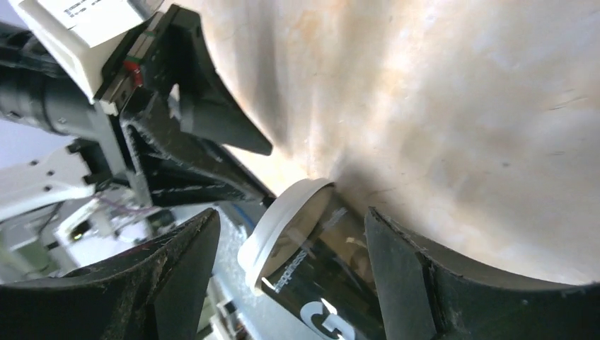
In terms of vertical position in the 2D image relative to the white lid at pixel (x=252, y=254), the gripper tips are further up.
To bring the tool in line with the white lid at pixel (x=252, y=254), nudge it left.
